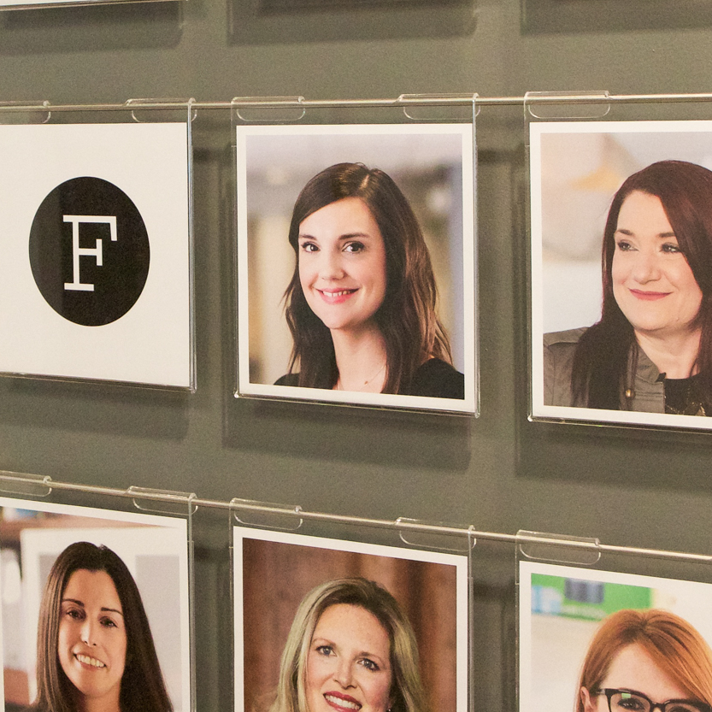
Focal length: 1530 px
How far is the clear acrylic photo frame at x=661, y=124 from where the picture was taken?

77.2 centimetres

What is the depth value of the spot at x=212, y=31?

88.2 centimetres

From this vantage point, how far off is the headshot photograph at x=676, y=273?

77.3 centimetres

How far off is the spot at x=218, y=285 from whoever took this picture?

88.5 centimetres

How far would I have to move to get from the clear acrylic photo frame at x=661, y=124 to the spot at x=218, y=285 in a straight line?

26.7 centimetres

